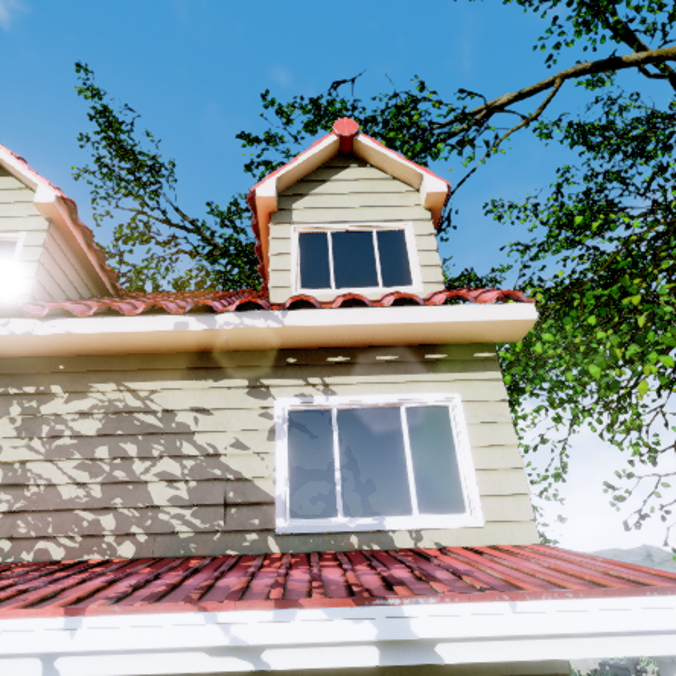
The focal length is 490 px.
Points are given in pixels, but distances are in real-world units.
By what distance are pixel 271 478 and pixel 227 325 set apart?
1.65 metres

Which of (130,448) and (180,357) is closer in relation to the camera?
(130,448)

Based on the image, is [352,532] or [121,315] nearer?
[352,532]

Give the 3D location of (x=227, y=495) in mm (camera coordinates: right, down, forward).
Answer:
(-1098, 1563, 4663)

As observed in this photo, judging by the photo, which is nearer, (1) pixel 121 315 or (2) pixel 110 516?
(2) pixel 110 516

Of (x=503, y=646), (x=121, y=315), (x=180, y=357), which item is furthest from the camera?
(x=180, y=357)

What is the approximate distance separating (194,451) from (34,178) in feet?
14.1

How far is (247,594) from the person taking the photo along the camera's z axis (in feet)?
8.99

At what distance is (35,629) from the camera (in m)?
2.34

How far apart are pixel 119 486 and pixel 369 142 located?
5.34 m

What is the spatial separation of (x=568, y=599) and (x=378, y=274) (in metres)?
4.21

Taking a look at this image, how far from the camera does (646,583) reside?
280cm

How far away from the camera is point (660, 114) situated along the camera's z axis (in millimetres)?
28194

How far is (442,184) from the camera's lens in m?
6.49

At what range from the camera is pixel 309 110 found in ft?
48.5

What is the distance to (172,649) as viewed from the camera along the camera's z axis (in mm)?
2387

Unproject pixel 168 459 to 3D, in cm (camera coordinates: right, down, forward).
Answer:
(-175, 125, 482)

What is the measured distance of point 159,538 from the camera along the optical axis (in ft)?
14.6

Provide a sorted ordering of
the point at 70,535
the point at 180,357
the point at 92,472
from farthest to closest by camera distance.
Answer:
the point at 180,357, the point at 92,472, the point at 70,535

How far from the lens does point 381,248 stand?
6351 mm

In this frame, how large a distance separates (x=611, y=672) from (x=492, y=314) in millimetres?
23929

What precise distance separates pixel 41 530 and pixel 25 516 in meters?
0.24

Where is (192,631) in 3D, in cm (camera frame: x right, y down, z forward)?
(-75, 151, 238)
